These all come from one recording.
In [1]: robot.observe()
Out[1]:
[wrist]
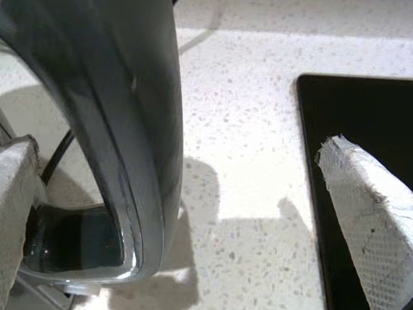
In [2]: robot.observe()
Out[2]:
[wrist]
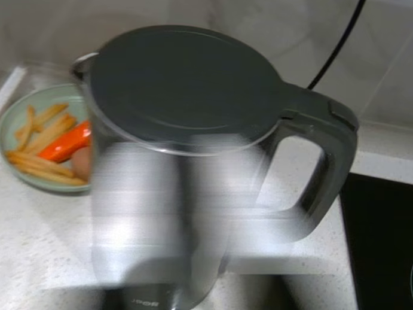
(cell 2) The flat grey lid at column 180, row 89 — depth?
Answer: 25.3 cm
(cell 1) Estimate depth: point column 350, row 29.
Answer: 36.5 cm
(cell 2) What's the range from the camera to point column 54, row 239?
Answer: 41.4 cm
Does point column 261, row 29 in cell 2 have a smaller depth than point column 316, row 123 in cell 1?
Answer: no
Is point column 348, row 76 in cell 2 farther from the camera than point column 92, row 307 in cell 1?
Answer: yes
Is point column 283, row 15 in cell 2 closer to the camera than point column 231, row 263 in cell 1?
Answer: no
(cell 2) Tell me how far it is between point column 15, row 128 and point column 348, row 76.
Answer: 44.9 cm
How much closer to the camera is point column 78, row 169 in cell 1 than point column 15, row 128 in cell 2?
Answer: 23.4 cm
